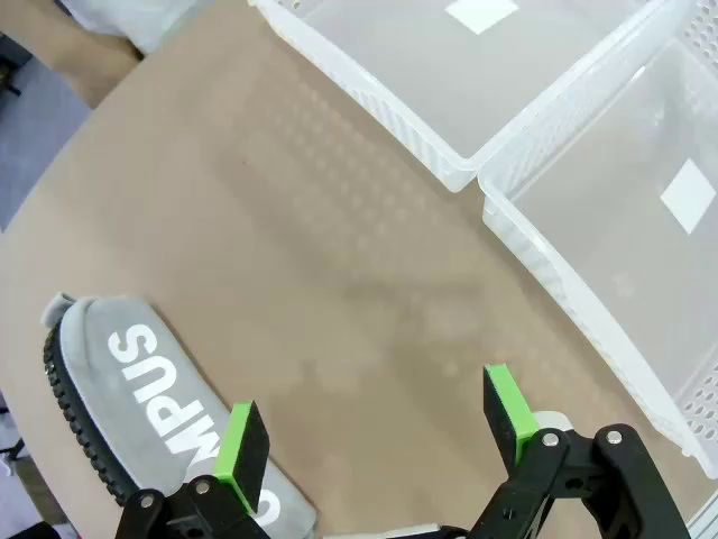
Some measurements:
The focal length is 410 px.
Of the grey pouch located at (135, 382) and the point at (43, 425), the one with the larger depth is the point at (43, 425).
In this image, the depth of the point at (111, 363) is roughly 20.4cm.
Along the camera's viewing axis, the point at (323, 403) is 24.4cm out.
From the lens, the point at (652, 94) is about 23.2cm away.
